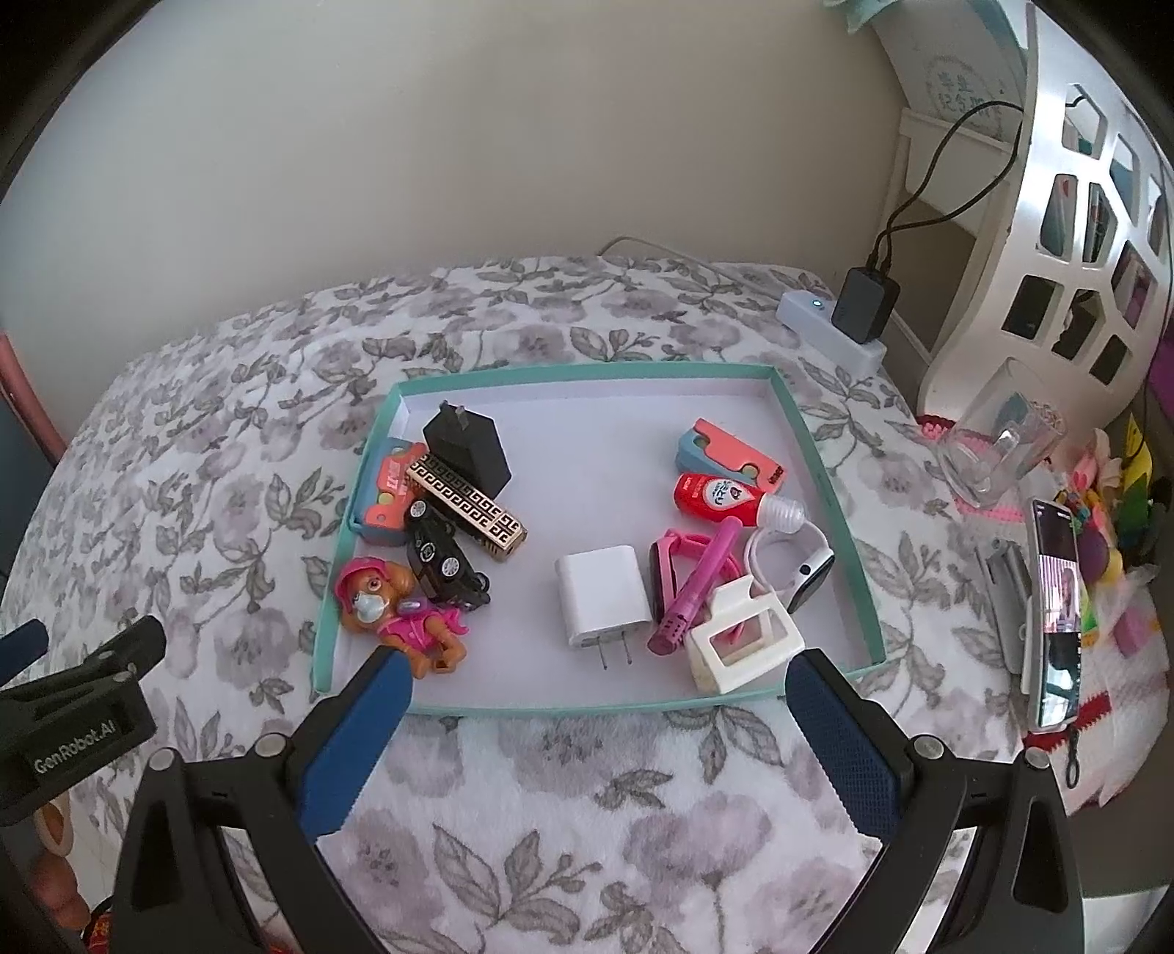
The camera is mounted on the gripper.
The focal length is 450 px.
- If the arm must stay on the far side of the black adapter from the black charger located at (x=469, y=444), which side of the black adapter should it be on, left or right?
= right
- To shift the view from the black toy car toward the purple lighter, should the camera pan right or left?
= right
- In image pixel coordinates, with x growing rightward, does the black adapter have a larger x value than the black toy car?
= yes
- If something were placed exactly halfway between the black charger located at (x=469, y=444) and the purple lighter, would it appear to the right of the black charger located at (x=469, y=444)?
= yes
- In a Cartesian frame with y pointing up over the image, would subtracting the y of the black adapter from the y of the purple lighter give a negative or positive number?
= negative
